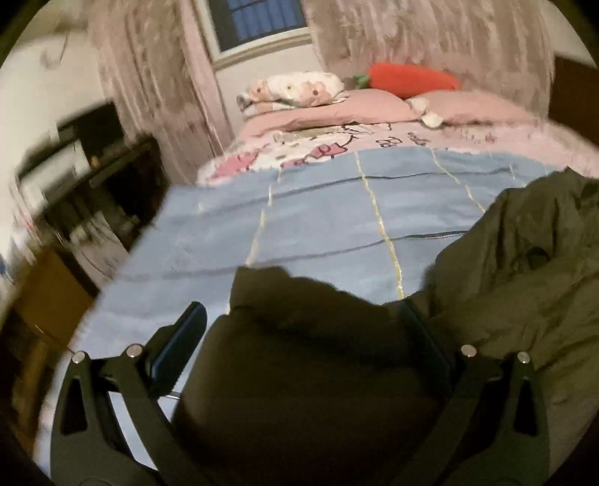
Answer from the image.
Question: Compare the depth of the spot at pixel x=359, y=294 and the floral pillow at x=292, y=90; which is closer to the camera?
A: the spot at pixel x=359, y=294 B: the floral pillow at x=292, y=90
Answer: A: the spot at pixel x=359, y=294

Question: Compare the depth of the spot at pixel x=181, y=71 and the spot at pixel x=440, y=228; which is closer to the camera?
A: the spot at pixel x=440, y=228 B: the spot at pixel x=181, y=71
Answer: A: the spot at pixel x=440, y=228

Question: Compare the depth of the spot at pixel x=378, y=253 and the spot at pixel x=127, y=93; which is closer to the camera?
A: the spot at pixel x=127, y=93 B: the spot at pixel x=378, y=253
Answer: B: the spot at pixel x=378, y=253

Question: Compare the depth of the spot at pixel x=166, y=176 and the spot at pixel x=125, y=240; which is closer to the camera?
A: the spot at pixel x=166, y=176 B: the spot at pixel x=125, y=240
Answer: B: the spot at pixel x=125, y=240

